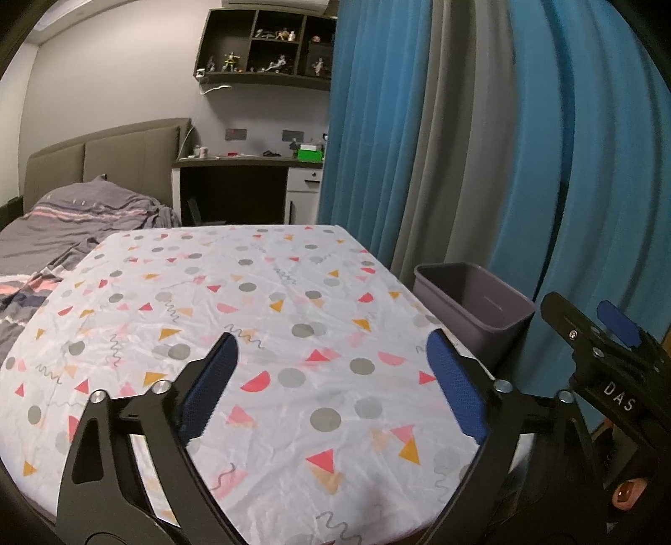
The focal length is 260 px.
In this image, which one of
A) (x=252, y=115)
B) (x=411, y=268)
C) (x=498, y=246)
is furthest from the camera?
(x=252, y=115)

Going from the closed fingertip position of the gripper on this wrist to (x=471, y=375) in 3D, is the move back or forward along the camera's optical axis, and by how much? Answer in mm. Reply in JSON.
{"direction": "back", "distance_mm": 58}

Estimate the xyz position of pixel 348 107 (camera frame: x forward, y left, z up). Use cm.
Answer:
(107.4, -7.1, 78.2)

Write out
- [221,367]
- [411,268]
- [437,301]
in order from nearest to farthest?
1. [221,367]
2. [437,301]
3. [411,268]

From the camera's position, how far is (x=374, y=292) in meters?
0.474

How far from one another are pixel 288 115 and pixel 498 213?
178.5 centimetres

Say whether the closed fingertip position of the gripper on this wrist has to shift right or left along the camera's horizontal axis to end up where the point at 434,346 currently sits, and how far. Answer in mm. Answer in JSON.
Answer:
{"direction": "right", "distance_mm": 44}

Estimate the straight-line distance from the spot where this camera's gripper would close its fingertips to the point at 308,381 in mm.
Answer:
172

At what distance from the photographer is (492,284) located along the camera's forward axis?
20.64 inches

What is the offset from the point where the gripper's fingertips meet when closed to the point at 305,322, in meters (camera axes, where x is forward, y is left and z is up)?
(0.239, 0.041, -0.046)

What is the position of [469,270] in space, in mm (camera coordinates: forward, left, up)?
(574, -340, -7)

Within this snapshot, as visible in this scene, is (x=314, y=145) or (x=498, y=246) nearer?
(x=498, y=246)

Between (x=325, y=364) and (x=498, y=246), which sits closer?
(x=325, y=364)

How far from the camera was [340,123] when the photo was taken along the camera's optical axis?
1.180 meters

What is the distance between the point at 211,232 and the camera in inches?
25.59

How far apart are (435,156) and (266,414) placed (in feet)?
2.083

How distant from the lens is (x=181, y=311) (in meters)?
0.341

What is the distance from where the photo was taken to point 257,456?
177 mm

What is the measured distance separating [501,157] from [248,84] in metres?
1.861

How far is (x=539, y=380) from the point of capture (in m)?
0.350

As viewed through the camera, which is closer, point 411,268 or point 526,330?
point 526,330

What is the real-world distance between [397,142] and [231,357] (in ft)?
2.563

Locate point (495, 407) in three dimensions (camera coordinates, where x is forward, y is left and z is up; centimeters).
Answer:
(5.8, -5.0, -4.3)

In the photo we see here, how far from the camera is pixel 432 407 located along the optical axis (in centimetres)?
24.7

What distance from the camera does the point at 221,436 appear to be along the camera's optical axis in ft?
0.611

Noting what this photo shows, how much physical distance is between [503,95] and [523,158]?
0.162 metres

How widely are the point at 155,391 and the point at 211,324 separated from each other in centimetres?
30.1
